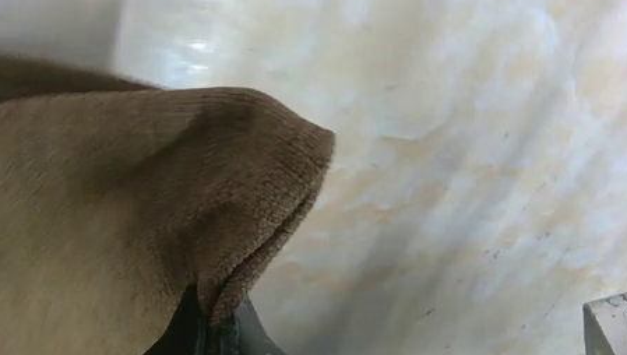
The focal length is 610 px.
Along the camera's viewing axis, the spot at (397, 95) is 20.4 cm out.
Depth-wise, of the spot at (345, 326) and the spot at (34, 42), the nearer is the spot at (34, 42).
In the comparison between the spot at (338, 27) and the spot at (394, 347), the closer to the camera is the spot at (338, 27).
